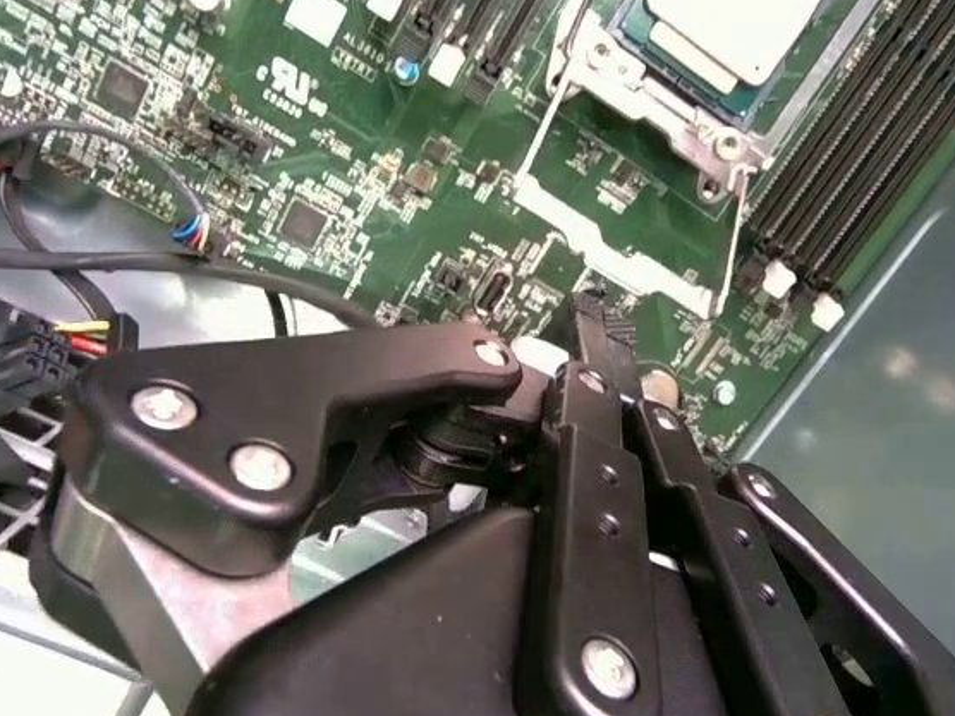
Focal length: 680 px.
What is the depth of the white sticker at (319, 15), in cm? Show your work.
Actual span ≈ 1.4 cm
Edge pixels: (293, 1), (341, 27)
Span in the image = √((341 - 293)² + (27 - 1)²) = 55 px
Distance from the camera = focal length · actual span / span in the image = 680 · 1.4 / 55 = 17.3 cm
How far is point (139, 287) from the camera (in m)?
0.218
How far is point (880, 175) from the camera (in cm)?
21.3
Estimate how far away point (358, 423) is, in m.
0.093
